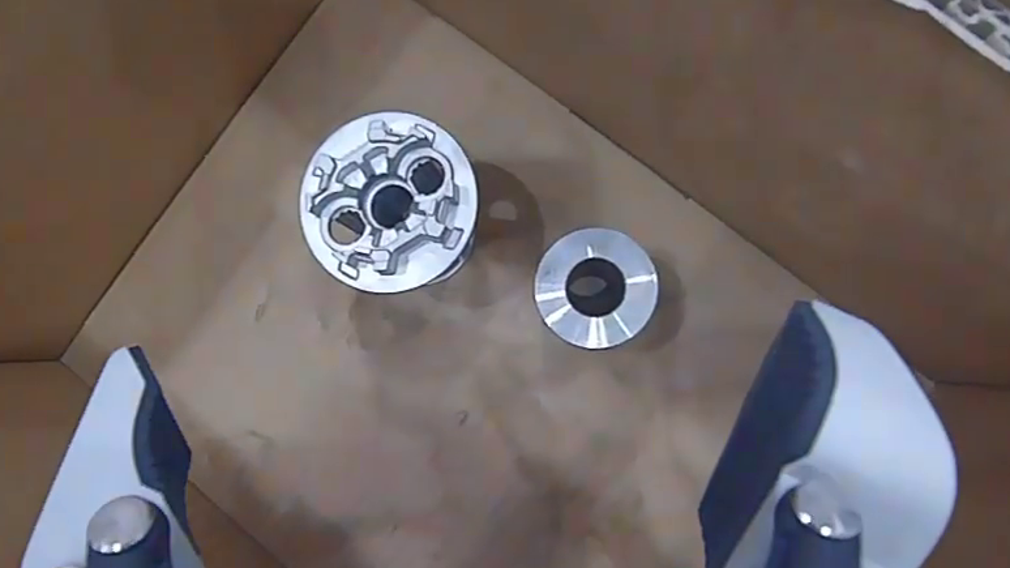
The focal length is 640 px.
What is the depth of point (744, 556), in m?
0.081
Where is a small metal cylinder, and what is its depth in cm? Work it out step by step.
Location: (595, 277)
Opposite edges: (535, 288), (658, 288)
Size in the image = 658 - 535 = 123 px
Real size ≈ 3.9 cm
Depth = focal length · real size / size in the image = 640 · 3.9 / 123 = 20.3 cm
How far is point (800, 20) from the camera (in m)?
0.121
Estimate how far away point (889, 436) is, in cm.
8.4
